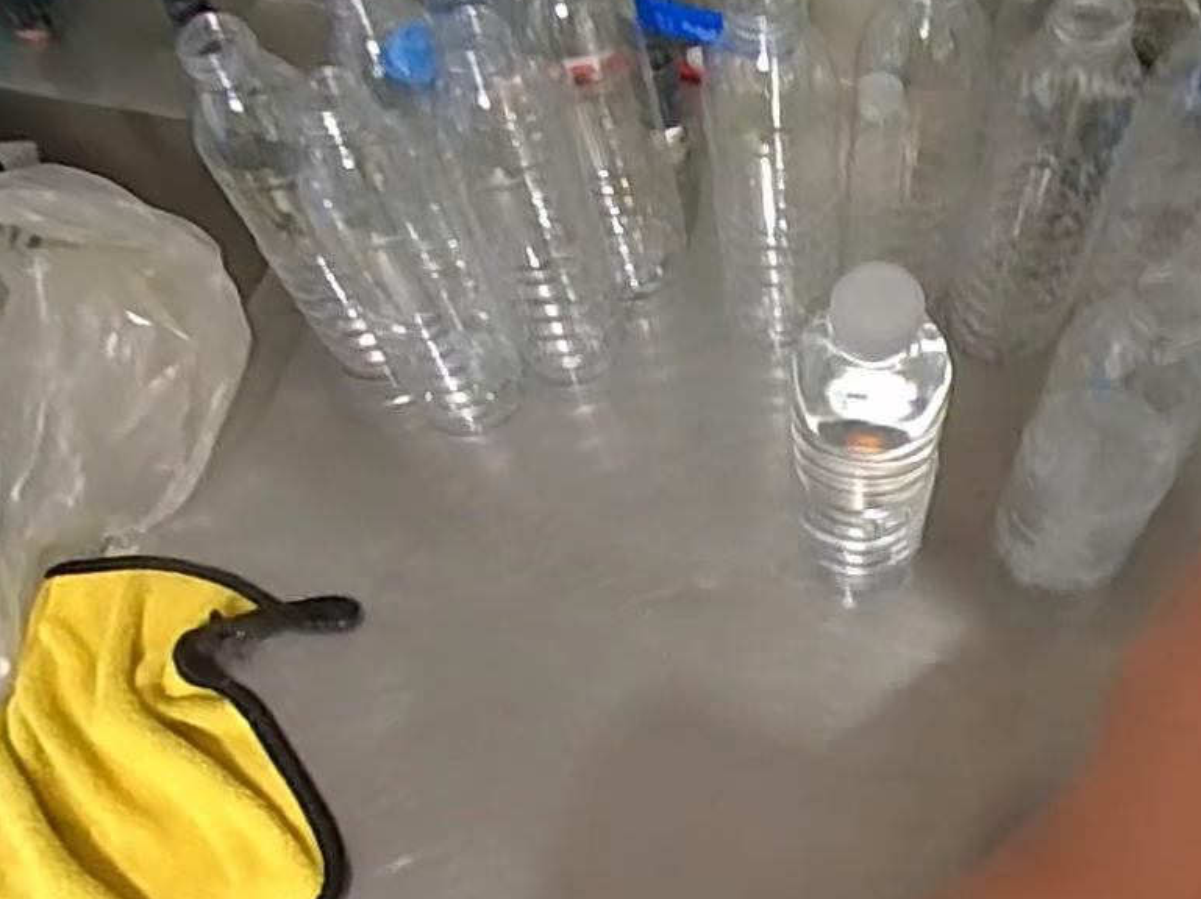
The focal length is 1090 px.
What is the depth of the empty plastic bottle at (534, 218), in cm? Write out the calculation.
Endpoints: (467, 6), (592, 379)
Actual size ≈ 19.1 cm
Size in pixels = √((592 - 467)² + (379 - 6)²) = 393 px
Distance from the camera = focal length × actual size / size in pixels = 1090 × 19.1 / 393 = 53.0 cm
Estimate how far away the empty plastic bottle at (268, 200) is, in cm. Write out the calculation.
Endpoints: (240, 19), (347, 371)
Actual size ≈ 17.8 cm
Size in pixels = √((347 - 240)² + (371 - 19)²) = 368 px
Distance from the camera = focal length × actual size / size in pixels = 1090 × 17.8 / 368 = 52.7 cm
